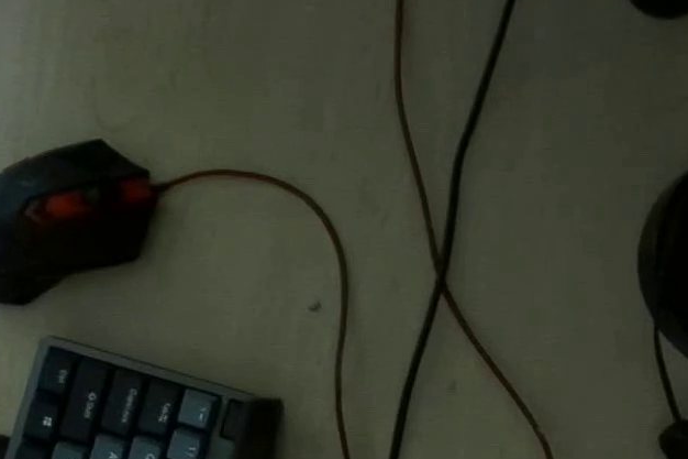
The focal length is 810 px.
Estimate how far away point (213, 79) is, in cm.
44.0
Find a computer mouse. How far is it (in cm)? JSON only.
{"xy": [47, 222], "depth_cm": 40.6}
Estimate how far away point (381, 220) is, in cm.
43.2
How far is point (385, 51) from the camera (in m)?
0.44
